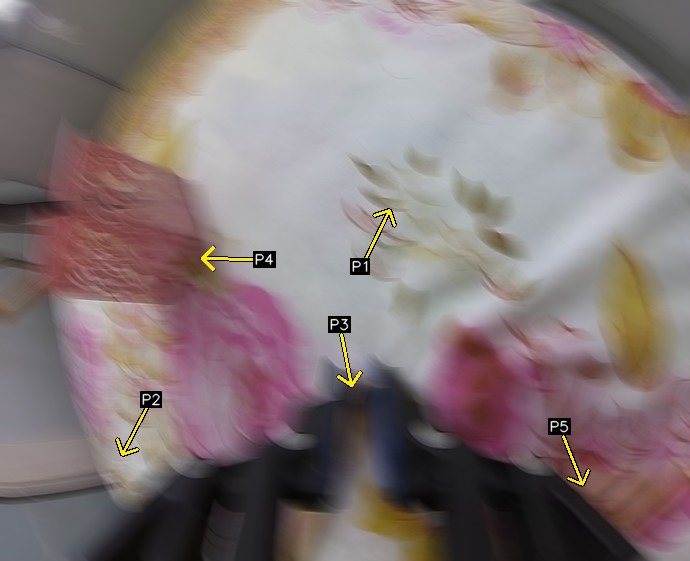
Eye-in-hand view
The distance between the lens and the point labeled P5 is 7.6 cm.
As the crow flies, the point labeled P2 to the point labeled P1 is 34.5 cm.
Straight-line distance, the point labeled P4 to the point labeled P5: 23.1 cm.
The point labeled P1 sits 13.1 cm from the camera.
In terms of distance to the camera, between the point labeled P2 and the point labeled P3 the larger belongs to the point labeled P2.
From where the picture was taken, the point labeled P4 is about 19.1 cm away.
